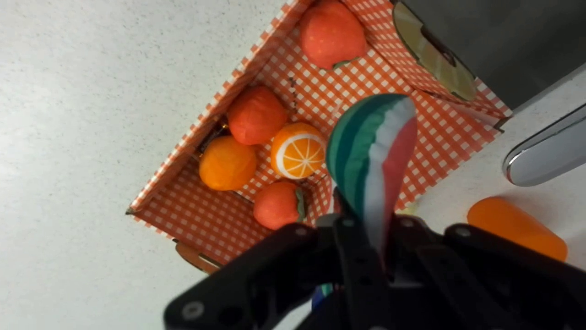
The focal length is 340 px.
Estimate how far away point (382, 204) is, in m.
0.134
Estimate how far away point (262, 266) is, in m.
0.102
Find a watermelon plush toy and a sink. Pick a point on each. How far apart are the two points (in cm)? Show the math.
Watermelon plush toy: pixel (373, 151), depth: about 13.4 cm
Sink: pixel (512, 41), depth: about 31.9 cm
Gap in the image plane: about 20.8 cm
Depth gap = 31.9 - 13.4 = 18.5 cm
Distance = sqrt(gap in the image plane^2 + depth gap^2) = sqrt(20.8^2 + 18.5^2) = 27.8 cm
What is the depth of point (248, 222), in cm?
37.1
